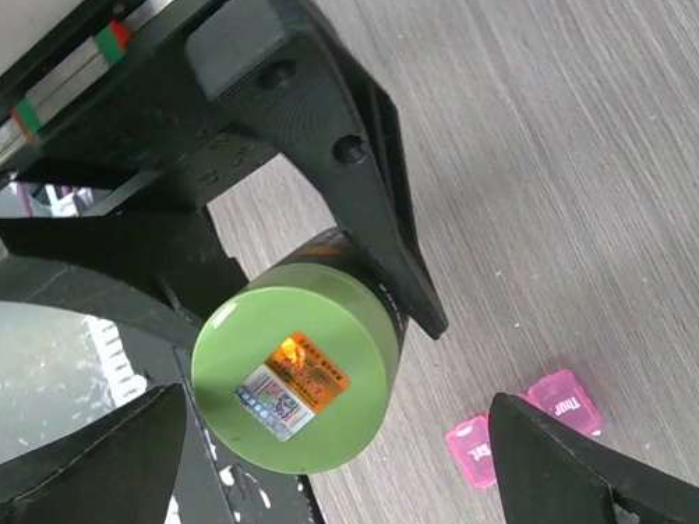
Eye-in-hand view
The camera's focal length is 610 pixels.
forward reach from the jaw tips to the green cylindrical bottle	0.6 cm
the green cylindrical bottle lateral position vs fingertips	left: 0.8 cm
